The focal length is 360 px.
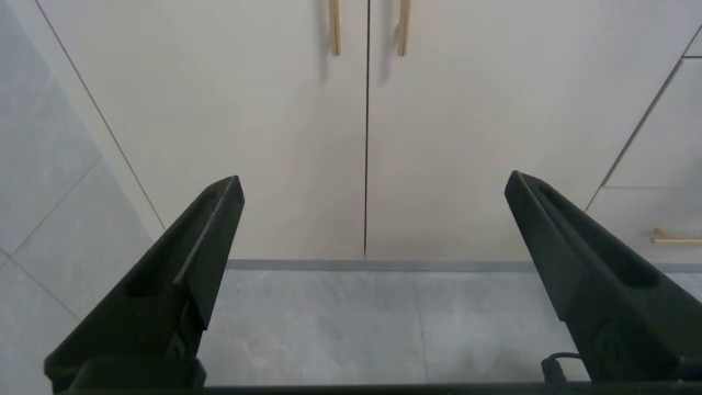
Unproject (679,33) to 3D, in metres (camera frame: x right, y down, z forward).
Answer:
(0.390, -0.199, 0.415)

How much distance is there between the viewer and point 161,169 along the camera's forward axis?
1.922 feet

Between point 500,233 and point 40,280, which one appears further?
point 500,233

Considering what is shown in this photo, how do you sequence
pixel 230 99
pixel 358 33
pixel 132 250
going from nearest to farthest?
pixel 358 33 < pixel 230 99 < pixel 132 250

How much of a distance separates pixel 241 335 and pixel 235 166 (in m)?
0.372

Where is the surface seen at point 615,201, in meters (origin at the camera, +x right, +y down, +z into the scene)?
(0.461, -0.002, 0.608)

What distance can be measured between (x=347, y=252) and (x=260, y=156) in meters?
0.278

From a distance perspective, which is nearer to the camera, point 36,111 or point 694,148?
point 36,111

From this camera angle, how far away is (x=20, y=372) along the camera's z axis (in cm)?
44.9

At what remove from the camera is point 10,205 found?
43.0cm

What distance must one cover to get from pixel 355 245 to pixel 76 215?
1.522 feet

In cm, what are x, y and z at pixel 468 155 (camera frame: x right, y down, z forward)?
(18.6, -7.3, 55.1)

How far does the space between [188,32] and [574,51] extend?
475 millimetres

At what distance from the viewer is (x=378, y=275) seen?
2.738ft

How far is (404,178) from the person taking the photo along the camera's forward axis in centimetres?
58.8

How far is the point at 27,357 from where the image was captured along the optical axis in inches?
18.02

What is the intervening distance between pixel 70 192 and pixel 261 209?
28.1 centimetres

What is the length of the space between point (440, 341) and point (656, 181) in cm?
47.3

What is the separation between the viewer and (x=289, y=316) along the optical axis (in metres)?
0.766

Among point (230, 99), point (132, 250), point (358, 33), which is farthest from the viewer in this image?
point (132, 250)

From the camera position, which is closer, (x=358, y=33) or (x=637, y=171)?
(x=358, y=33)

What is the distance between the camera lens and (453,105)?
49.3 centimetres

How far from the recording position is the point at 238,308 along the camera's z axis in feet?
2.550
